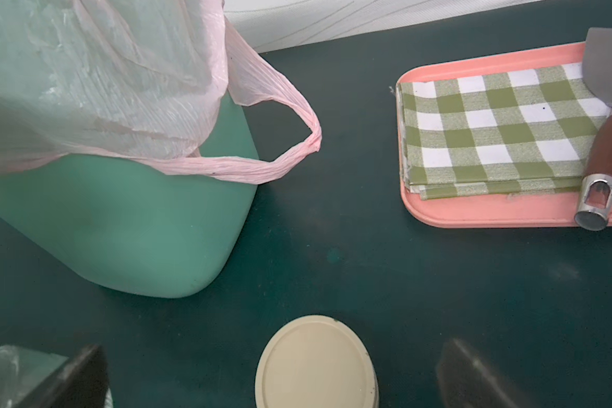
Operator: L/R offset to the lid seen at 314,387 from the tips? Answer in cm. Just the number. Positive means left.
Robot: -3
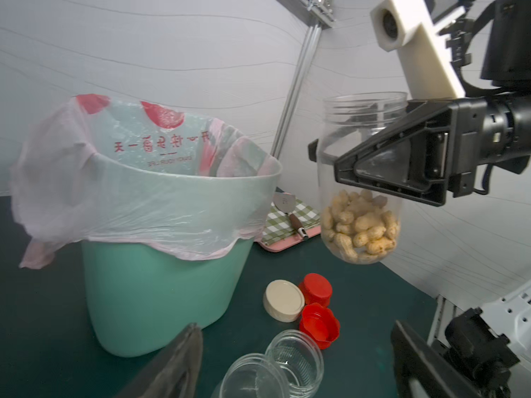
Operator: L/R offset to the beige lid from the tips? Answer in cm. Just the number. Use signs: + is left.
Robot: +2
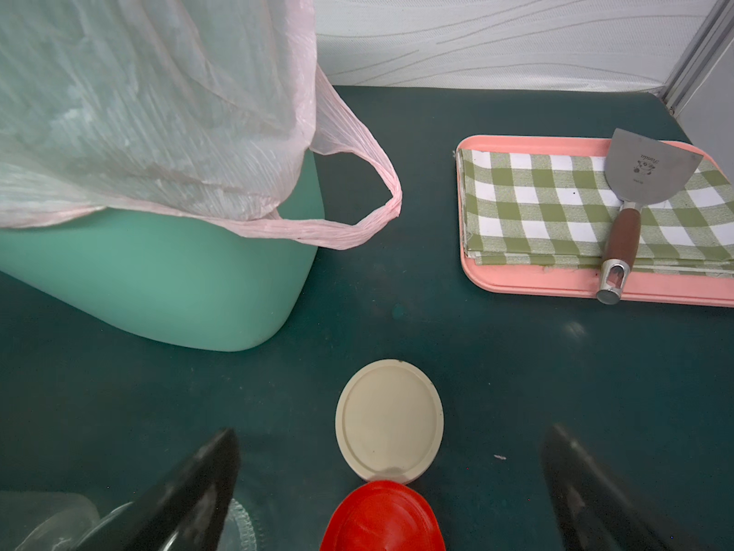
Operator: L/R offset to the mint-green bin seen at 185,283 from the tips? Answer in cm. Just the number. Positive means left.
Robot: +13
